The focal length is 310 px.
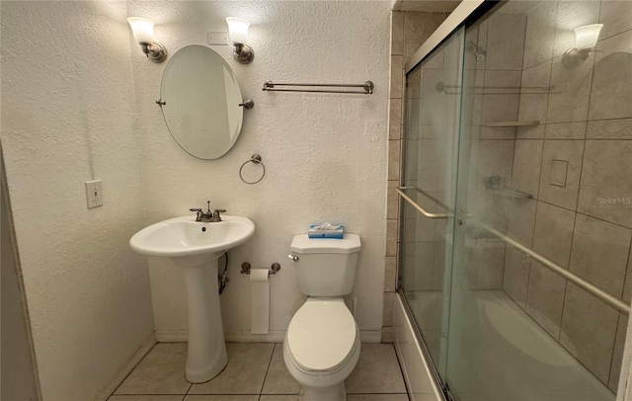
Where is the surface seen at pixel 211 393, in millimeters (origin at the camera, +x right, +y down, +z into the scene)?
(-520, 964, 1535)

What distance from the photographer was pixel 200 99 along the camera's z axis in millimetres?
1723

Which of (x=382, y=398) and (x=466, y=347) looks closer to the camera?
(x=466, y=347)

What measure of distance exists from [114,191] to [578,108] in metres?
2.08

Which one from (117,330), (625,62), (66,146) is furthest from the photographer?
(117,330)

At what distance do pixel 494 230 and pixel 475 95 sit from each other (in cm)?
60

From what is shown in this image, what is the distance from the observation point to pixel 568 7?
107cm

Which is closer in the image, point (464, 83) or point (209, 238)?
point (464, 83)

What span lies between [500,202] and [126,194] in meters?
1.87

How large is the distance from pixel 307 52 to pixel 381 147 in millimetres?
656

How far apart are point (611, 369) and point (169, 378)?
1.92 metres

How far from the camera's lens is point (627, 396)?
397 millimetres

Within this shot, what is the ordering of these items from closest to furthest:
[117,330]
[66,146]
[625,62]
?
[625,62] → [66,146] → [117,330]

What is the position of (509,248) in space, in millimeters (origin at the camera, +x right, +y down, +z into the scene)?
(899, 223, 1432)

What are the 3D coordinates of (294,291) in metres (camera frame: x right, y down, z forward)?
(-0.13, 0.56, 1.89)

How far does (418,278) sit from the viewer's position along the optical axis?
1.59 metres

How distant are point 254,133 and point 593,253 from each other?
5.25 ft

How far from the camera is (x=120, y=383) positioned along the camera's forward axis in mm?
1601

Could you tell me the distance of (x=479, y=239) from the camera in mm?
1291

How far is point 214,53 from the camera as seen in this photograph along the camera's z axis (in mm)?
1666

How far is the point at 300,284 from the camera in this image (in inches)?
67.2

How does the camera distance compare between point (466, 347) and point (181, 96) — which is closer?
point (466, 347)

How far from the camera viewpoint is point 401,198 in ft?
5.76
